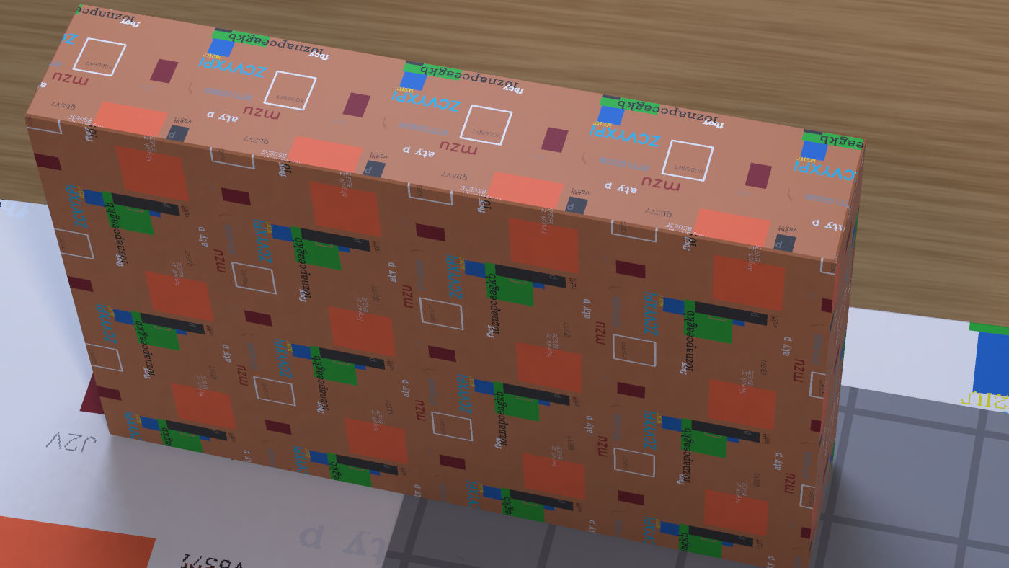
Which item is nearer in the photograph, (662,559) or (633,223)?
(633,223)

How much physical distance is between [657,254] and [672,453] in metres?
0.117

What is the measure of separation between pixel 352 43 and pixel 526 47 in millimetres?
139

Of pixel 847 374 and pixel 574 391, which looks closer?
pixel 574 391

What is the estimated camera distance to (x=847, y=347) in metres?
1.113

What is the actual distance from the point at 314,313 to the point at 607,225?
0.455 feet

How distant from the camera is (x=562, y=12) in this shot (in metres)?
2.173

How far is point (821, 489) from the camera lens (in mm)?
1036

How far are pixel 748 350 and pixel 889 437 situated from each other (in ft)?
0.537

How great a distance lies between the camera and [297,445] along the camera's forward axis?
1068mm

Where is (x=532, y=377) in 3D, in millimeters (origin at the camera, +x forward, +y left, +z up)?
(989, -10, -34)

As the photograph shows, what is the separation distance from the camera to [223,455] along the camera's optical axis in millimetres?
1089

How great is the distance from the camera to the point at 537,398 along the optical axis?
3.276 feet

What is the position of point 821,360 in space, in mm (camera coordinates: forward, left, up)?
(935, -109, -26)

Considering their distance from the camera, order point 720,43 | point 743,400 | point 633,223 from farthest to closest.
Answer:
point 720,43 → point 743,400 → point 633,223

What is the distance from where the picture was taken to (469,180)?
3.012ft

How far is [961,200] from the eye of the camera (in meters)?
2.039

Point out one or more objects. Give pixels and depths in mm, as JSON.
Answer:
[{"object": "box", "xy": [455, 281], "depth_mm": 955}]
